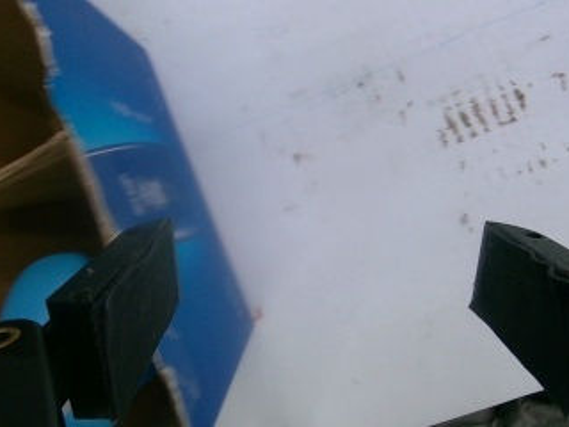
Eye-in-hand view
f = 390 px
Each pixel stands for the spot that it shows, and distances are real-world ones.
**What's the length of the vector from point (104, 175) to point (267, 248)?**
17.3 centimetres

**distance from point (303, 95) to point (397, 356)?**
23.2 centimetres

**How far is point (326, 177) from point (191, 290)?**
14.6 centimetres

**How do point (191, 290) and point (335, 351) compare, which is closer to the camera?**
Point (191, 290)

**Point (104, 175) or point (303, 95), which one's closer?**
Point (104, 175)

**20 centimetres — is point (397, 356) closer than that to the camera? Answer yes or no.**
No

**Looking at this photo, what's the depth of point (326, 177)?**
31.4 centimetres

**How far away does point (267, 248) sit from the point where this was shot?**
32.3 centimetres

